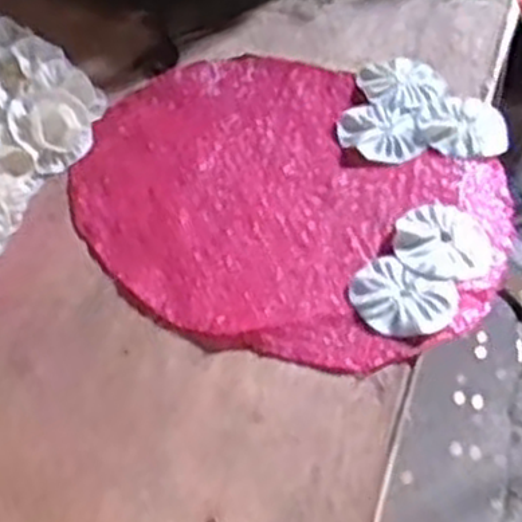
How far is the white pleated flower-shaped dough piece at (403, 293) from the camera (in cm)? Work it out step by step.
Edges: (347, 298), (460, 298)
Real span ≈ 8.3 cm
Span in pixels = 460 - 347 = 113 px
Focal length ≈ 990 px
Distance = focal length * real span / span in pixels = 990 * 8.3 / 113 = 72.7 cm
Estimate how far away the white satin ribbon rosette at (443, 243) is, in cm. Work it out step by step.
Edges: (391, 247), (494, 247)
Real span ≈ 8.0 cm
Span in pixels = 494 - 391 = 103 px
Distance = focal length * real span / span in pixels = 990 * 8.0 / 103 = 76.9 cm
